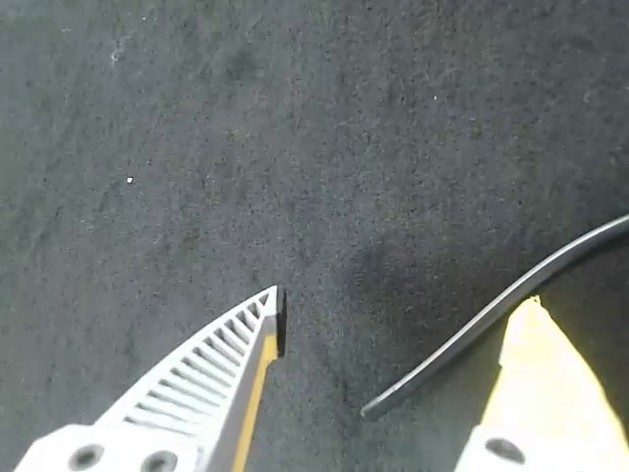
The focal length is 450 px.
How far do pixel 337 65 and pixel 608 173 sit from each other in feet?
0.29

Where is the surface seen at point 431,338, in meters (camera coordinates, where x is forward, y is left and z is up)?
(0.140, -0.040, -0.034)

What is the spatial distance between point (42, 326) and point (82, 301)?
23mm

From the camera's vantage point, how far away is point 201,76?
0.552 ft

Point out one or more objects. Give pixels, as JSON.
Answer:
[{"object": "black cable", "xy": [472, 329]}]

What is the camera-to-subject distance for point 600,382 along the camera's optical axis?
12.5 cm

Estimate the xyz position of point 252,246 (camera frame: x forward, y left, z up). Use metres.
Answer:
(0.160, 0.018, -0.006)

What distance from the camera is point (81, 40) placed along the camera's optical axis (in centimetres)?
18.7

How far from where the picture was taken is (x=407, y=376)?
0.464ft

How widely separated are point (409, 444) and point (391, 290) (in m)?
0.05

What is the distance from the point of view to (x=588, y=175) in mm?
128

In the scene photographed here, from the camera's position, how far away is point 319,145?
153 millimetres

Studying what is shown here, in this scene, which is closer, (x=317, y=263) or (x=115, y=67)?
(x=317, y=263)

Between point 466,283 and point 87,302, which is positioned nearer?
point 466,283

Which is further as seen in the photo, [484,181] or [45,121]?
[45,121]

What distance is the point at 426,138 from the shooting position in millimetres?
142

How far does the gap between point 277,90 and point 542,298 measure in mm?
108

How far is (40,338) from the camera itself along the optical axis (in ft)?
0.62
